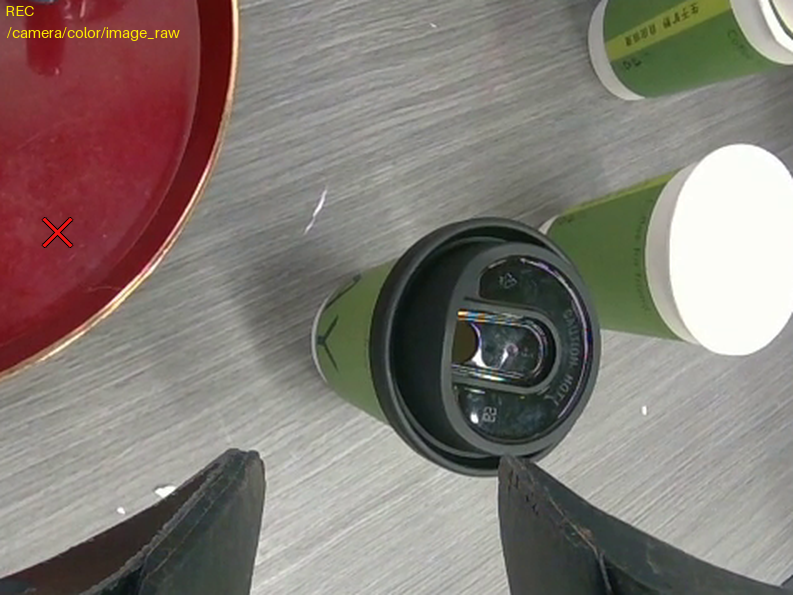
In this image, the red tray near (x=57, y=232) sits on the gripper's left.
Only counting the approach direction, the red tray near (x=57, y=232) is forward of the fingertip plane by 0.13 metres.
